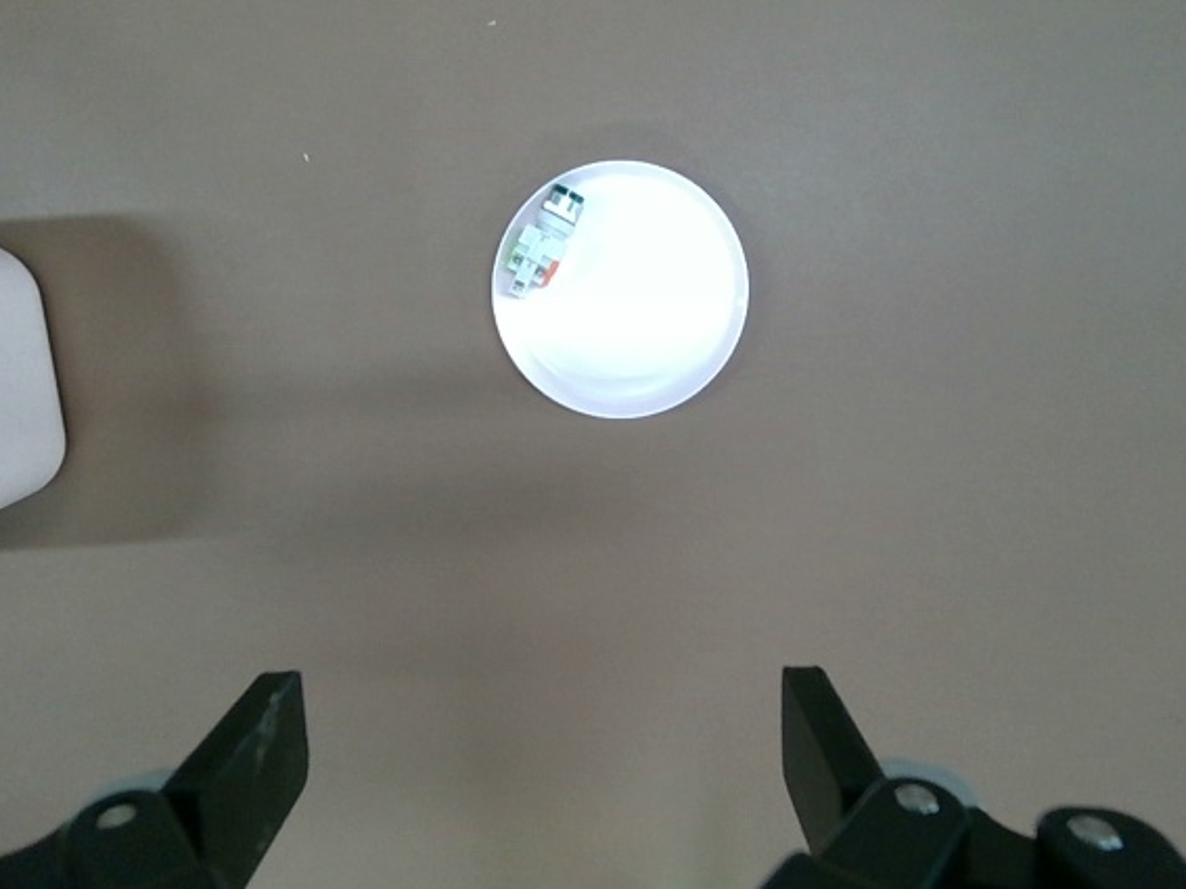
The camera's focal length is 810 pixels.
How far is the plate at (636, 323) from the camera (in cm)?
58.4
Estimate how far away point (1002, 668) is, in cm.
62.8
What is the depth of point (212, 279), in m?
0.613
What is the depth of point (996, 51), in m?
0.561
